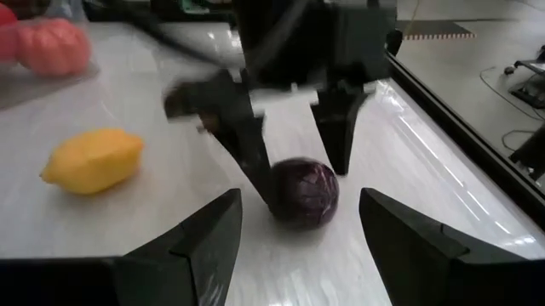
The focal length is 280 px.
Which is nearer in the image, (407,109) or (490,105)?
(407,109)

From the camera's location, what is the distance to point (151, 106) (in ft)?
1.108

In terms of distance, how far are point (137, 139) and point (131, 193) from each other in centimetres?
4.9

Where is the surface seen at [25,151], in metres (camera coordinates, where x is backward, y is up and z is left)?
(-0.270, 0.004, 0.246)

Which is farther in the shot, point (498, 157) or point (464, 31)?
point (464, 31)

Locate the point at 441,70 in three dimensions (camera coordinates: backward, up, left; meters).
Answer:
(-2.231, 0.689, -1.326)

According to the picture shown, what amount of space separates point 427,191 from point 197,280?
0.284 meters

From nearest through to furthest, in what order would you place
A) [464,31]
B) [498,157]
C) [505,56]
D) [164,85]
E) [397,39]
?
[498,157] < [164,85] < [397,39] < [505,56] < [464,31]

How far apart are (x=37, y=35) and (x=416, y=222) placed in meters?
0.409

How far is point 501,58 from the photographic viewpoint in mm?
2503

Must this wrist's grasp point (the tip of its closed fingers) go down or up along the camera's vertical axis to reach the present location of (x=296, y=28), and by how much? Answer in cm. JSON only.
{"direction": "up", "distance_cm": 9.9}

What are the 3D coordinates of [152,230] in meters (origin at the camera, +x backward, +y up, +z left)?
(-0.227, -0.062, 0.102)

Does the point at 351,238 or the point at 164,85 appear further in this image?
the point at 164,85

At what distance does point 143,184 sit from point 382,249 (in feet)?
0.758

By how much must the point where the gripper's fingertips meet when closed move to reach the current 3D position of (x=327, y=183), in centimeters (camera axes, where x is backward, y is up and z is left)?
(-11.0, -0.3, -2.9)

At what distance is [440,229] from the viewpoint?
7.2 cm

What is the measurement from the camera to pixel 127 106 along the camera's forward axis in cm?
33.3

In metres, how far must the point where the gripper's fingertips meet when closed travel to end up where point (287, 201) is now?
0.104

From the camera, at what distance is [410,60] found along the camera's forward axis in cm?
229.4

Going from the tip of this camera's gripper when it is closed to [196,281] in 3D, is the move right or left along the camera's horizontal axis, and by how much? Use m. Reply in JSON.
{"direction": "left", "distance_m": 0.029}

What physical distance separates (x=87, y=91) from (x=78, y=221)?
196mm

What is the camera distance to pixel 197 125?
0.321 meters

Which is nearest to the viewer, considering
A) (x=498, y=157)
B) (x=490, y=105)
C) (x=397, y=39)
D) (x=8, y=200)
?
(x=8, y=200)

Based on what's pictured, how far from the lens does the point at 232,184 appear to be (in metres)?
0.268

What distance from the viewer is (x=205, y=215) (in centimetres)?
8.1

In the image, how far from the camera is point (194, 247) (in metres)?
0.063

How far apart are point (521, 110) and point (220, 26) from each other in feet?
7.579
